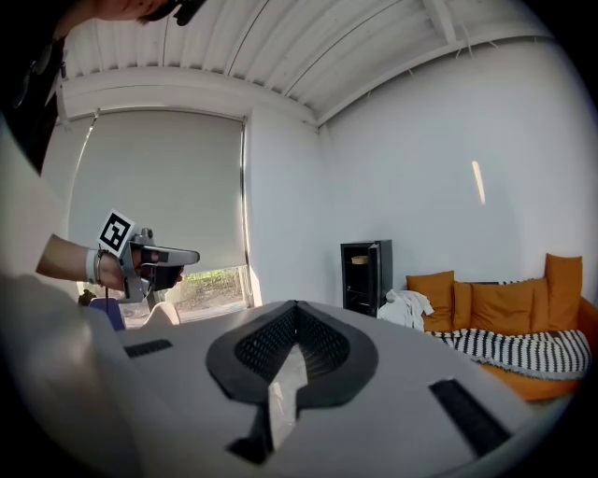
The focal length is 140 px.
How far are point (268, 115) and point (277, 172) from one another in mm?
782

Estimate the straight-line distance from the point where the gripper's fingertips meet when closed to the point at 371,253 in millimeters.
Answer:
743

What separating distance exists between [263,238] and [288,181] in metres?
0.67

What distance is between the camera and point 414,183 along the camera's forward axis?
1.06 meters

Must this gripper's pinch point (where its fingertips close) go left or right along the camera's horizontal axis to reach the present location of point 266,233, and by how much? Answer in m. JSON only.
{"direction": "left", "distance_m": 0.288}

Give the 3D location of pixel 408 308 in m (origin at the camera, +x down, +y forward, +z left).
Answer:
(0.561, 0.861, -0.843)

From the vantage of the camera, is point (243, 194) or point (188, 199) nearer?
point (188, 199)

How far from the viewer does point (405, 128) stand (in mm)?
1017

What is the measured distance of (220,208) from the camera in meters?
1.24

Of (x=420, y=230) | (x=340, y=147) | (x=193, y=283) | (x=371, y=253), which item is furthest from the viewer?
(x=340, y=147)

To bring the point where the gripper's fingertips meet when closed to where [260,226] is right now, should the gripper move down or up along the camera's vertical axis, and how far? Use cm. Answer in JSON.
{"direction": "up", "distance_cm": 13.8}

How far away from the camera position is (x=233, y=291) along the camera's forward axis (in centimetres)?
148.9

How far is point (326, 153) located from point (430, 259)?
5.859ft

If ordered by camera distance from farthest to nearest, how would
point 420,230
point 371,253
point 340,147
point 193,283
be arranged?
point 340,147 > point 193,283 > point 420,230 > point 371,253

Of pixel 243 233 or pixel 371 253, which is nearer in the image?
pixel 371 253

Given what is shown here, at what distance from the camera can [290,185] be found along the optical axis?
1460mm

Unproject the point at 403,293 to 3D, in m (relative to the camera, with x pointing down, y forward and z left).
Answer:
(0.495, 1.005, -0.889)

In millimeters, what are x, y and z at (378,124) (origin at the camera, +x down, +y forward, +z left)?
(-1247, 1215, -887)

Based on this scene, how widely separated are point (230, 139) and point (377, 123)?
5.461ft

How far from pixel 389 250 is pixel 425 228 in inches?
15.55

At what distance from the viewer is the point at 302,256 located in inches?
58.15

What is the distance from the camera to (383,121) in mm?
1167

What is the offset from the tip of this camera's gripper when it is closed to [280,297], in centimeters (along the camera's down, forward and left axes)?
(53.5, 117.7, 17.2)

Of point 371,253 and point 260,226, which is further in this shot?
point 260,226

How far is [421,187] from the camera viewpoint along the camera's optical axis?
1009 mm

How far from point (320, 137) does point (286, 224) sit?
4.942ft

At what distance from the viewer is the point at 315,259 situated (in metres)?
1.58
